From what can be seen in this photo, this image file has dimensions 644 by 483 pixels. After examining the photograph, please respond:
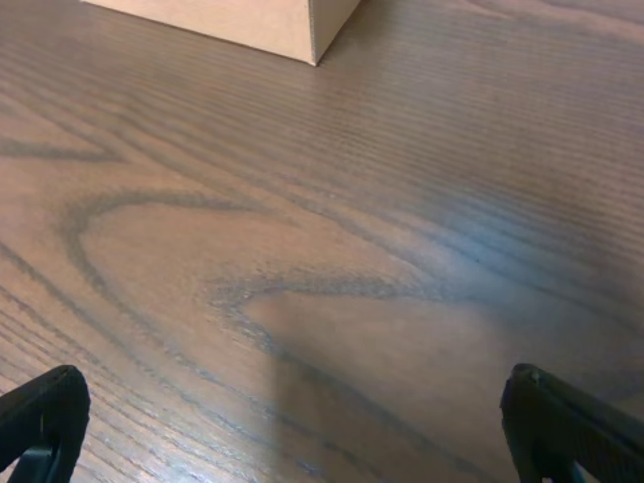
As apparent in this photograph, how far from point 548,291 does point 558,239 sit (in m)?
0.027

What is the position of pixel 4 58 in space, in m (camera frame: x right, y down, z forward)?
(-0.214, -0.124, 0.275)

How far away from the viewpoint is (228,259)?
0.201 meters

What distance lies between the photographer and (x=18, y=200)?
0.221 meters

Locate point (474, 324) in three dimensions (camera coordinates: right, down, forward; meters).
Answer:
(0.062, 0.034, 0.184)

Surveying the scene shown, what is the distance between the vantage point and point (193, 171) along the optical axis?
0.739 feet

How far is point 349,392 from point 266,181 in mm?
109

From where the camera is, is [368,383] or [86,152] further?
[86,152]

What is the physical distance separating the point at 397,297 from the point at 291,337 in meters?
0.049

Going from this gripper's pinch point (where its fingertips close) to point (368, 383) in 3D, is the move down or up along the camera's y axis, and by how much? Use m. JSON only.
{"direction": "down", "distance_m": 0.022}

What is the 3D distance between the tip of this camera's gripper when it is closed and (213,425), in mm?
90

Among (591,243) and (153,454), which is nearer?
(153,454)

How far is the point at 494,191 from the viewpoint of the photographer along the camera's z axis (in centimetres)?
21.4

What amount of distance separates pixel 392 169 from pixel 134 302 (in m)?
0.139

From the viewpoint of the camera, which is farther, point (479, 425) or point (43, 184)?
point (43, 184)

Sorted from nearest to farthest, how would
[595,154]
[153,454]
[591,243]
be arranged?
[153,454], [591,243], [595,154]

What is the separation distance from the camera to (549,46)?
10.12 inches

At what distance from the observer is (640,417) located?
0.548ft

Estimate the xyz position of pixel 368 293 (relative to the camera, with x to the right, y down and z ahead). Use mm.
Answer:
(20, 22, 192)

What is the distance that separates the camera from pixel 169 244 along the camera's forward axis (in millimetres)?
206

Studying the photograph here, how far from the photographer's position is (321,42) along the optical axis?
25.3cm

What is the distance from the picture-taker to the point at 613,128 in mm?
229

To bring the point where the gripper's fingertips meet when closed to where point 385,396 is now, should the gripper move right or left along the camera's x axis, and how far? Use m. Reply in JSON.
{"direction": "right", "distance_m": 0.032}

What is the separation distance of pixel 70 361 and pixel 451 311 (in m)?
0.165

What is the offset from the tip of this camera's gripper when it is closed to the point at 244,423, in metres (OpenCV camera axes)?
(-0.023, 0.037, 0.074)

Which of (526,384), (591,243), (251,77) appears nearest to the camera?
(526,384)

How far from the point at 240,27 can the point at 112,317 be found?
0.180m
